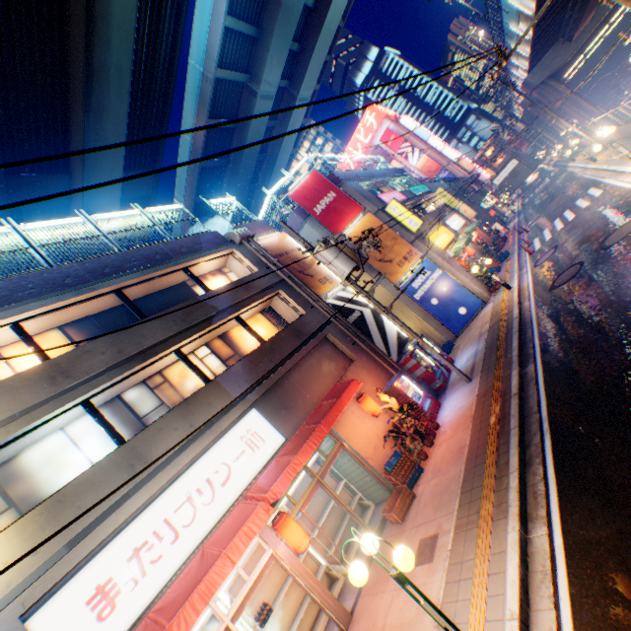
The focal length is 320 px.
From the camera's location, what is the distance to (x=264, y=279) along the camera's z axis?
47.3 feet

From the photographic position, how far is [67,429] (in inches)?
321

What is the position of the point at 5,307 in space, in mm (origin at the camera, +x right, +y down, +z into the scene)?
(-8292, -224, 8438)

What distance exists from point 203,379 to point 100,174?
1932 cm

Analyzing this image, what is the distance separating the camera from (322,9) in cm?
2527

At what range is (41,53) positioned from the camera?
638 inches

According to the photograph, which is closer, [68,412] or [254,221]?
[68,412]

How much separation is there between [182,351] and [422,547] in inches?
334

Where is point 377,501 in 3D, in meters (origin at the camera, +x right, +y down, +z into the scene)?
(2.16, 6.51, 11.05)

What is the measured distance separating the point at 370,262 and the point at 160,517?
1606 cm

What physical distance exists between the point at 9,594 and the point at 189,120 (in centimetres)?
2970

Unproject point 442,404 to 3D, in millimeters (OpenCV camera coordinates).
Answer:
(5107, 3597, 12719)

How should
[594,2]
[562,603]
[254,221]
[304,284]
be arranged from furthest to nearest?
[594,2] → [254,221] → [304,284] → [562,603]

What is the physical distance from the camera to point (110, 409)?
892 centimetres

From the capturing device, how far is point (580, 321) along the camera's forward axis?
9156 millimetres

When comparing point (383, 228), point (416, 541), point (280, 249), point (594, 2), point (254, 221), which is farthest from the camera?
point (594, 2)

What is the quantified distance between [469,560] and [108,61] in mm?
25860

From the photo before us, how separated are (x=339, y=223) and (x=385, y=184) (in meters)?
9.22

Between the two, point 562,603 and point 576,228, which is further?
point 576,228

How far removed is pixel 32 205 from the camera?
20375mm

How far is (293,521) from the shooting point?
297 inches

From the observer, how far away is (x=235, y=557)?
20.8 feet
